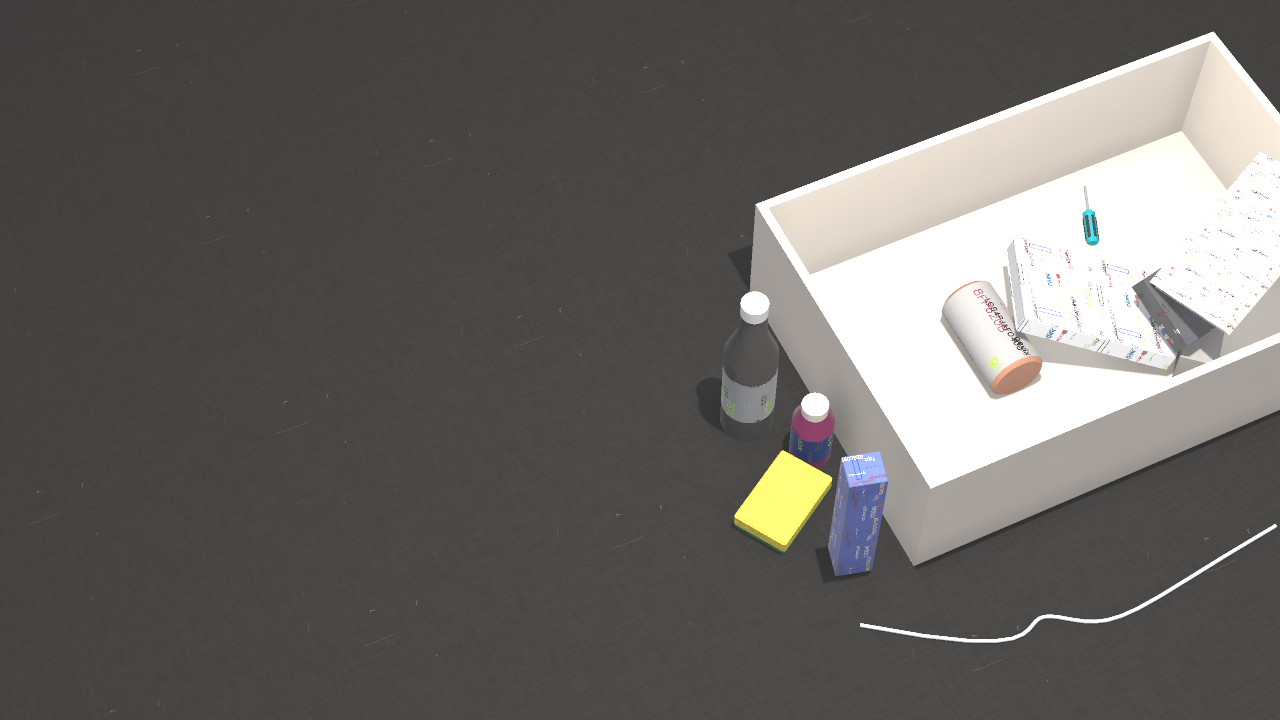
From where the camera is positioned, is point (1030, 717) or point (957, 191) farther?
point (957, 191)

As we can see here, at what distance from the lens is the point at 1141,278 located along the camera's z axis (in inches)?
99.48

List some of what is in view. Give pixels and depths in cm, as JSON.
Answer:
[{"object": "bottle", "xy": [812, 430], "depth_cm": 236.6}]

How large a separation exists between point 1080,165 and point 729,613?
2.431 ft

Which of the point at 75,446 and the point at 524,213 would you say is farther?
the point at 524,213

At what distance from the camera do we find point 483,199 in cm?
263.5

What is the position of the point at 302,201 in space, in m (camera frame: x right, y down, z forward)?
(-0.409, -0.192, 2.634)

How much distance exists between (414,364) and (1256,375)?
3.082 ft

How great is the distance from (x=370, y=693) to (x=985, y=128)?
935 mm

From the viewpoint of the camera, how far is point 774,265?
2434mm

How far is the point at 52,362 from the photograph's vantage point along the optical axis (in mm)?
2509

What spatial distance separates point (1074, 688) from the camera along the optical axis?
2283 mm

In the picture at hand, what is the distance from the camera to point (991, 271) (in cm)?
257.1

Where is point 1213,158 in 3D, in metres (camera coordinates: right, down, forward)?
(0.695, -0.244, 2.638)

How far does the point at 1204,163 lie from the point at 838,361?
61.7cm

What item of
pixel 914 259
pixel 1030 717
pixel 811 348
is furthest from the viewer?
pixel 914 259

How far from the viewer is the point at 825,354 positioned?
7.809ft

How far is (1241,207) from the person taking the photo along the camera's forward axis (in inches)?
93.82
